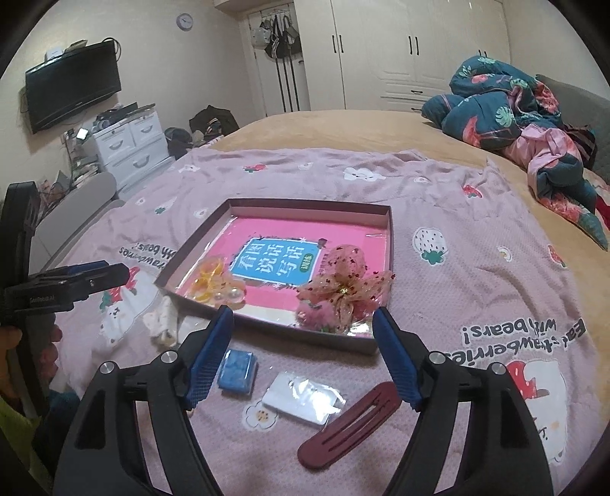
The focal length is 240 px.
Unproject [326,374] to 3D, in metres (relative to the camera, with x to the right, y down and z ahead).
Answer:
(0.023, 0.122, 0.207)

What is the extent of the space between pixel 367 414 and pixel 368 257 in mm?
208

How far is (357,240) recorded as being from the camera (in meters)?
0.35

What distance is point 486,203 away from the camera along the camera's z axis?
37.1 cm

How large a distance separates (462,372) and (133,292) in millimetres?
432

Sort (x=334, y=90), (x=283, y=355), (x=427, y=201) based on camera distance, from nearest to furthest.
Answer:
1. (x=283, y=355)
2. (x=427, y=201)
3. (x=334, y=90)

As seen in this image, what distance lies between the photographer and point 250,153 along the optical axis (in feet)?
2.32

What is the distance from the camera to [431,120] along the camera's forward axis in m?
1.01

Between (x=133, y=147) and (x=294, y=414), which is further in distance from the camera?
(x=133, y=147)

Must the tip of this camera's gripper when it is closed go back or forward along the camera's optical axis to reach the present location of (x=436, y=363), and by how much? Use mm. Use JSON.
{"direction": "back", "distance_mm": 62}

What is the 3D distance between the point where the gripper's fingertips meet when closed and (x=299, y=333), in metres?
0.10

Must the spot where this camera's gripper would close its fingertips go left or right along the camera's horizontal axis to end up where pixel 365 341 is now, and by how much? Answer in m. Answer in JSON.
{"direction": "right", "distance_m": 0.056}

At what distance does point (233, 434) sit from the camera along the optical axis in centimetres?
16.1

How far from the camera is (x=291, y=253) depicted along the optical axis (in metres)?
0.34

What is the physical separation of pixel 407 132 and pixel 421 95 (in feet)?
5.45

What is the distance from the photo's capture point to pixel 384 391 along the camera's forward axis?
17.3 cm

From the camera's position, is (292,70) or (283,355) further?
(292,70)

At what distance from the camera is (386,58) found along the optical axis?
1.68m

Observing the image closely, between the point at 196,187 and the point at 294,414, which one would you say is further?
the point at 196,187

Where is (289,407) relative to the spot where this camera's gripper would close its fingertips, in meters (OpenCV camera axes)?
(-0.013, 0.103, 0.046)

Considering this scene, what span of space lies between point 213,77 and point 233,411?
3044 millimetres

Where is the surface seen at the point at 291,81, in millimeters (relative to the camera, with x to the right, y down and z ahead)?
(-154, -2336, 2612)

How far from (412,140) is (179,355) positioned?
960mm

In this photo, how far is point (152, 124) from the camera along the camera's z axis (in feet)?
4.00

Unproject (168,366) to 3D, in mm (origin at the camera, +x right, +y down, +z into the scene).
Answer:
(-48, 41, 66)

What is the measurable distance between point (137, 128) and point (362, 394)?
1.76 metres

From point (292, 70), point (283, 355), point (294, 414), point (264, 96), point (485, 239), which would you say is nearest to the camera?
point (294, 414)
